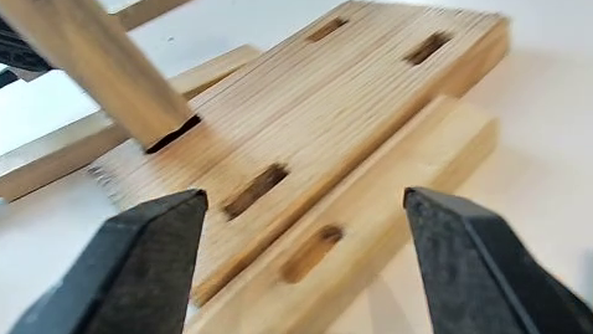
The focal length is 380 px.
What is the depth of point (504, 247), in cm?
6.5
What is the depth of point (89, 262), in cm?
6.4
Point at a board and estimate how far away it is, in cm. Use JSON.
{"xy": [253, 332], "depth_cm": 12.3}
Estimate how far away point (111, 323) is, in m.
0.06
